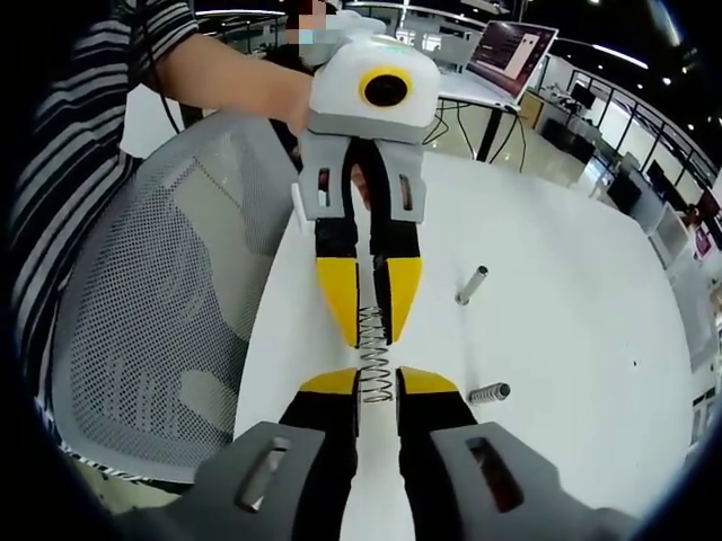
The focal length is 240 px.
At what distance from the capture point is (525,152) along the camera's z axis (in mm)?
2444

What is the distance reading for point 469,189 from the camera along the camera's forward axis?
0.394m

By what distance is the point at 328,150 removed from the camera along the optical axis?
5.23 inches

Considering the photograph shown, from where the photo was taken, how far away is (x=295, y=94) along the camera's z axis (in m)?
0.159

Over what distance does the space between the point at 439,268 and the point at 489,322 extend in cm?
8.9

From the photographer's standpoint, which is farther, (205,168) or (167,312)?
(205,168)

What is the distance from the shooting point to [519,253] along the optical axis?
307 millimetres

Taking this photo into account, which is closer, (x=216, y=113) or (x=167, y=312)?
(x=167, y=312)

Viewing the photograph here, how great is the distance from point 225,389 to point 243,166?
26.6 cm

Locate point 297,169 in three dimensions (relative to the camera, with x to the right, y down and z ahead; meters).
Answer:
(-0.120, -0.160, 0.360)

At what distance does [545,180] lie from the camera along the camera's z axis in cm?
47.9

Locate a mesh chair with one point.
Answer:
(157, 316)

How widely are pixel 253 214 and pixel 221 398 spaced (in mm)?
223

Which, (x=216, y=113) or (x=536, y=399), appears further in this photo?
(x=216, y=113)

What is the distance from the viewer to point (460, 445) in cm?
4.6

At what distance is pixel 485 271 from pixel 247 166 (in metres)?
0.309

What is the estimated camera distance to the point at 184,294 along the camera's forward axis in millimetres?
180

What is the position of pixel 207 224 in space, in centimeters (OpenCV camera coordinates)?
(-17.7, -4.5, 21.3)
